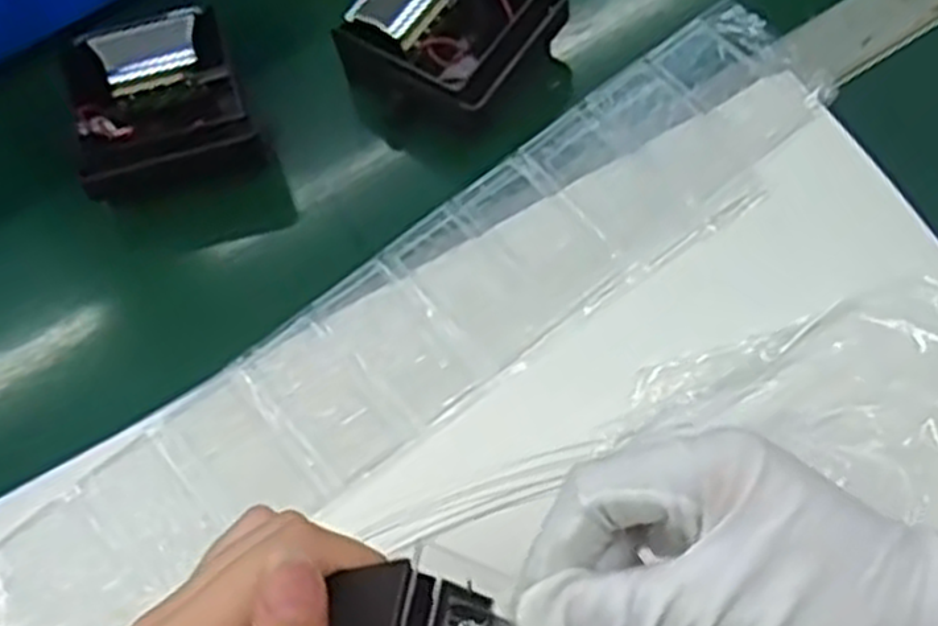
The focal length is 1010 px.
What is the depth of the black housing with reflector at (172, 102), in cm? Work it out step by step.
Endpoints: (78, 173), (259, 128)
Real size ≈ 9.6 cm
Size in pixels = √((259 − 78)² + (173 − 128)²) = 187 px
Depth = focal length × real size / size in pixels = 1010 × 9.6 / 187 = 51.9 cm
